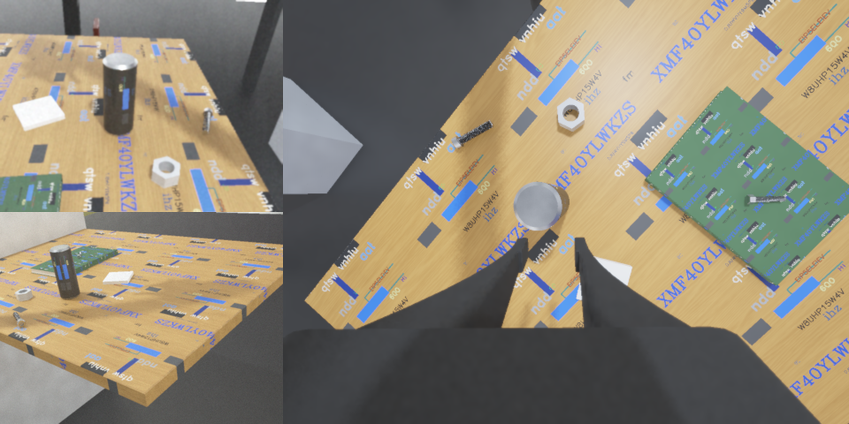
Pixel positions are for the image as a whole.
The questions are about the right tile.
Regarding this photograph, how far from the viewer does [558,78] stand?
384 millimetres

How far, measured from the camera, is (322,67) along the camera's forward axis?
51.62 inches

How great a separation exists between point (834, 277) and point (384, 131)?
5.639 feet

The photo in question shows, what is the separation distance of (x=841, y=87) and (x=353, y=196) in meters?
1.83

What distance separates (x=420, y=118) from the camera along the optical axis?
1.29 meters

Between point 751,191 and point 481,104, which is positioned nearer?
point 751,191

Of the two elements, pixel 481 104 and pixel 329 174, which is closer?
pixel 481 104

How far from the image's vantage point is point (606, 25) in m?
0.37

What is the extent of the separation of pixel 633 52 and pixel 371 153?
147.7 cm

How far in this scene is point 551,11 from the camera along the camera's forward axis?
378 millimetres

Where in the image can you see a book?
(756, 166)

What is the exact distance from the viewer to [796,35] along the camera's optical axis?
0.35m

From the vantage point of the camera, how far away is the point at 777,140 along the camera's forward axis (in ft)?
1.15

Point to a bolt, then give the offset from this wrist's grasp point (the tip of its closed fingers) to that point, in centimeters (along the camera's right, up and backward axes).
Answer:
[470, 134], offset (-13.8, 14.1, -23.7)

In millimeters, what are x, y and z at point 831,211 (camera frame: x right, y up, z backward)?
(373, 1, -353)

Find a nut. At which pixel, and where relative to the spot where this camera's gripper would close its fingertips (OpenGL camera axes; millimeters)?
(570,106), offset (16, 179, -224)

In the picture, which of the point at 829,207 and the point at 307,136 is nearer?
the point at 829,207

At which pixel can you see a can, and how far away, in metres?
(540, 205), 0.266 metres

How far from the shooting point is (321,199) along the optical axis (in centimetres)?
137.0

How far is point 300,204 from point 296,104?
1.789ft

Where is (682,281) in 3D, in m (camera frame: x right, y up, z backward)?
(0.182, -0.110, -0.394)
